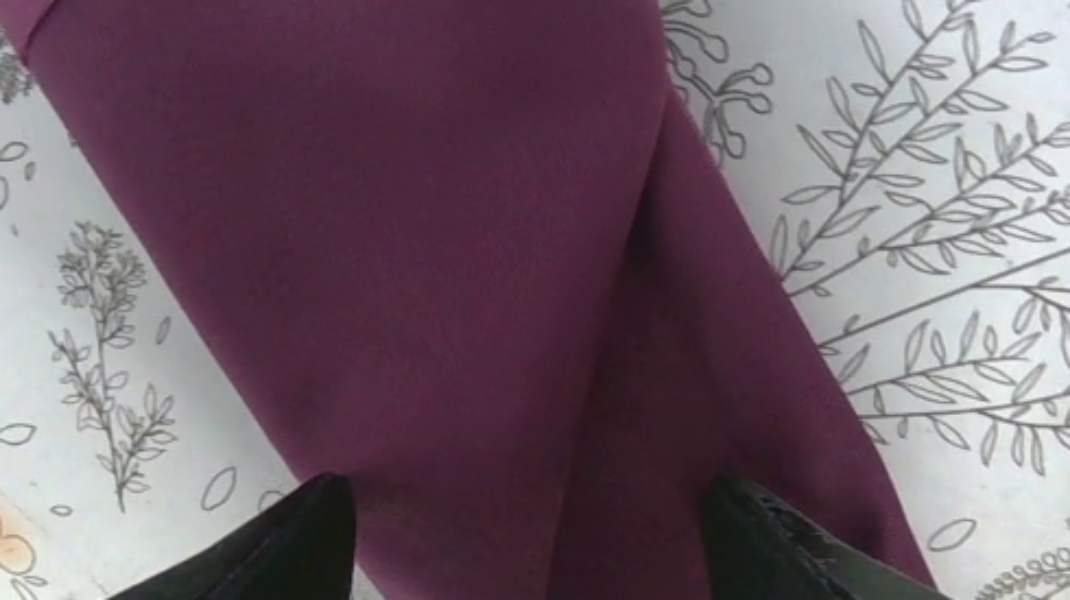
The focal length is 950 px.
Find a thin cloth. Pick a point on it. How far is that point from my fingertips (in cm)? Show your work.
Where the fingertips would meet: pixel (527, 496), depth ≈ 14.9 cm
Thin cloth: pixel (341, 40), depth ≈ 13.8 cm
Ahead = object depth - fingertip depth = 13.8 - 14.9 = -1.1 cm
Right of the fingertips ≈ -2.7 cm
Down from the fingertips ≈ -6.8 cm
Distance = √(ahead² + right² + down²) = √((-1.1)² + (-2.7)² + (-6.8)²) = 7.4 cm
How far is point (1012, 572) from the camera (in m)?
0.15
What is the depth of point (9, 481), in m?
0.19
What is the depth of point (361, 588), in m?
0.18
